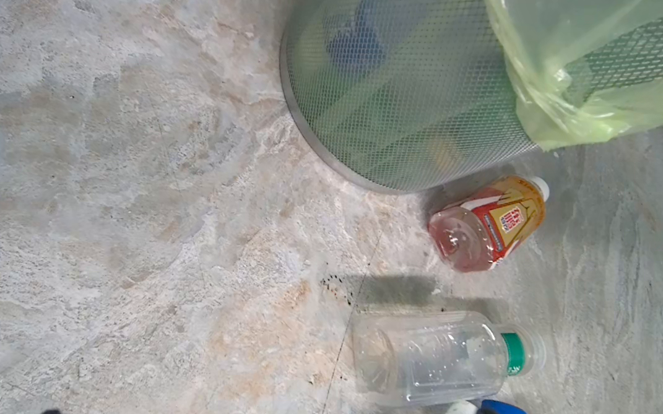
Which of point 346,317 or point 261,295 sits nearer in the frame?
point 261,295

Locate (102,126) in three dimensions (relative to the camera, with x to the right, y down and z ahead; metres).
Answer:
(-0.168, -0.055, 0.281)

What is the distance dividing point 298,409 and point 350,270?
0.363 ft

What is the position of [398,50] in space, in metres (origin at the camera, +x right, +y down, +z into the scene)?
(0.039, -0.091, 0.265)

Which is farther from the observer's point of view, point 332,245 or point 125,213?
point 332,245

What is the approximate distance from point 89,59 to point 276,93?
15.5cm

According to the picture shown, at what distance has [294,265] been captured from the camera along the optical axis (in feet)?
1.104

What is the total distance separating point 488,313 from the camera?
43.3 cm

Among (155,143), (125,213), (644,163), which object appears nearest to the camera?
(125,213)

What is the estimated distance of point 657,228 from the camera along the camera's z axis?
634 millimetres

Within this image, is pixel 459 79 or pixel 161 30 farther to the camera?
pixel 161 30

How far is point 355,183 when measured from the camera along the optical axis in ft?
1.271

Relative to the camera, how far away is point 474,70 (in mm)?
246

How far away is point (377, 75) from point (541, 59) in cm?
10.4

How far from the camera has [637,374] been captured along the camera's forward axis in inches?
20.62

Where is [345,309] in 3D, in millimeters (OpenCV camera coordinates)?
(9, 78, 351)

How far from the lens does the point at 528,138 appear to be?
28.1 cm

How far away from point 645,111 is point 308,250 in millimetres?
223

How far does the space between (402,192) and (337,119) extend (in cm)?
10.5

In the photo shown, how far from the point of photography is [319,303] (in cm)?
34.0

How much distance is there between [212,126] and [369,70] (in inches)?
5.16

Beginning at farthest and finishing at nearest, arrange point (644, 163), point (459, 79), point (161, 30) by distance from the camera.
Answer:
point (644, 163), point (161, 30), point (459, 79)

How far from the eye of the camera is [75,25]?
0.288 metres
